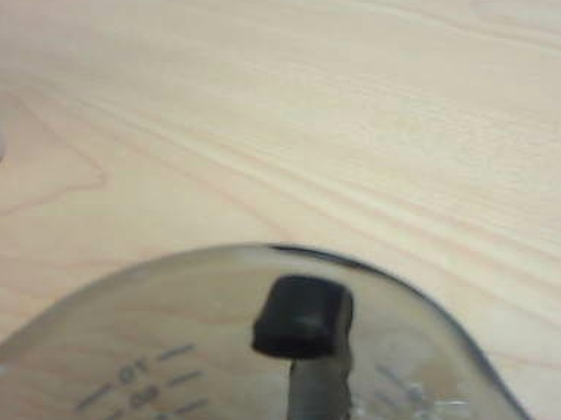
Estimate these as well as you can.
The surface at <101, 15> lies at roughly 13.4 inches from the camera.
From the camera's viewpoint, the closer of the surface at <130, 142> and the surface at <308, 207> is the surface at <308, 207>.
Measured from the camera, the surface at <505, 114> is 9.1 inches away.
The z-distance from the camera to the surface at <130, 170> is 8.8 inches.
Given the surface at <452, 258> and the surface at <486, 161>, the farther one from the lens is the surface at <486, 161>.
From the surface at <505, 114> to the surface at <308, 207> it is 3.3 inches.
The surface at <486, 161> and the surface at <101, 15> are 8.5 inches apart.
